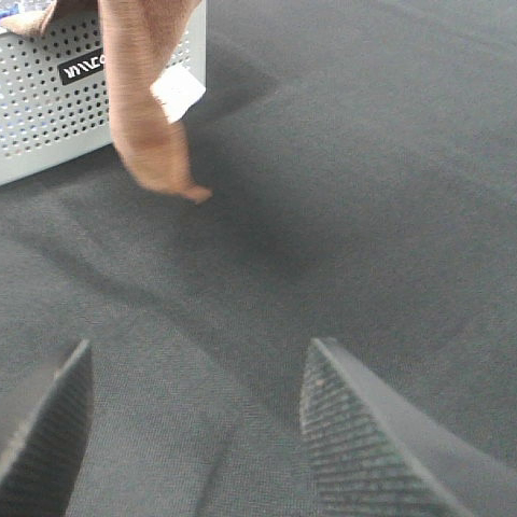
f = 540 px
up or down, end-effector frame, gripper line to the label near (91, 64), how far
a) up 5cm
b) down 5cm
a
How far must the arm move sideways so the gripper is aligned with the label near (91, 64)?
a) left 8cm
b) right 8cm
a
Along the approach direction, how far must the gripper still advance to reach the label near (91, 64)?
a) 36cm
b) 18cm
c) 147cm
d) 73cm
a
